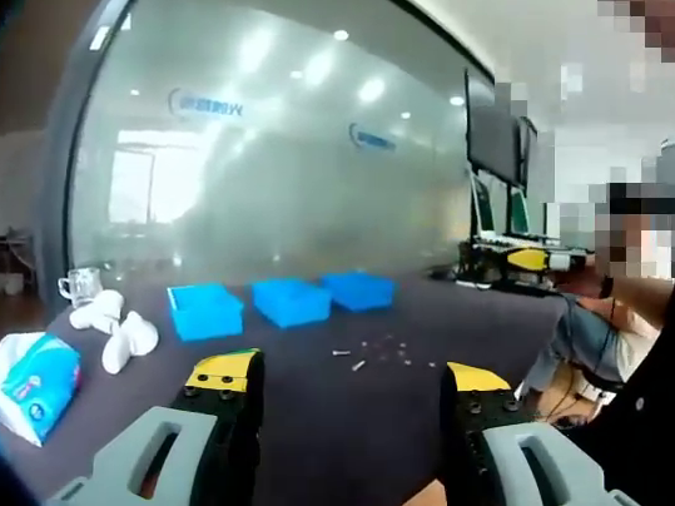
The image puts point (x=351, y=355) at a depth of 0.366 m.
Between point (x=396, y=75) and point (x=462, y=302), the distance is 1.025 m.
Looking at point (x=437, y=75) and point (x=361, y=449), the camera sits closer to point (x=361, y=449).
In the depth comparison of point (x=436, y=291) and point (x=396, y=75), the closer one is point (x=436, y=291).
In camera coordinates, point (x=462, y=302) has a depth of 0.618 m.
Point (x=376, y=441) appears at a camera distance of 0.192 m.
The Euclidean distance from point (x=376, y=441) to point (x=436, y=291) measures 0.609 m.
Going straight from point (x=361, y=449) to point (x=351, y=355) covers 0.184 m.
